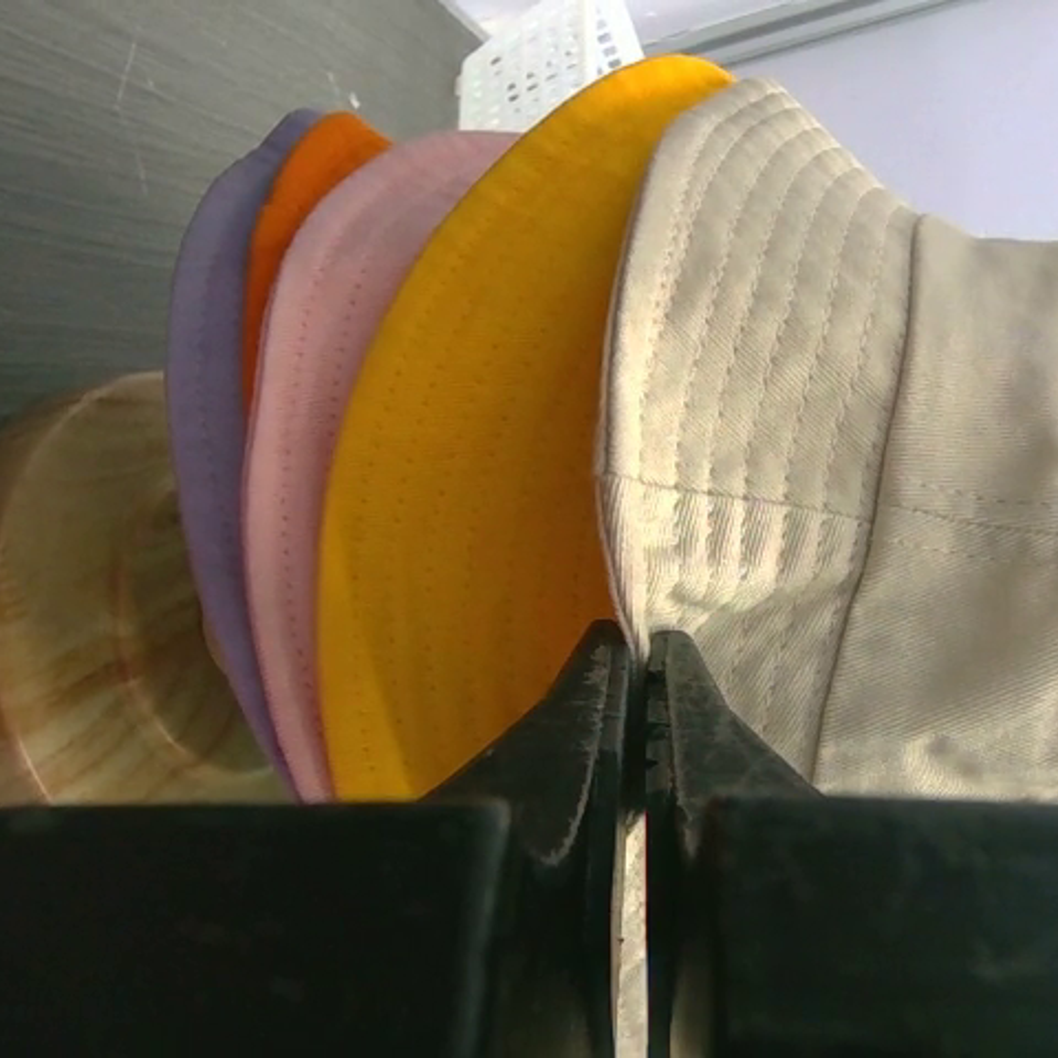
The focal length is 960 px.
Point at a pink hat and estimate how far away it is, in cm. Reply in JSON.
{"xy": [366, 230], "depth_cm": 17.4}
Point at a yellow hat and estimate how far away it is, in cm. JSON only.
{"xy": [466, 589], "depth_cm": 15.8}
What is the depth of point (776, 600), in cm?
17.8
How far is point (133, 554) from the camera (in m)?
0.253
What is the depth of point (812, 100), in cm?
80.3
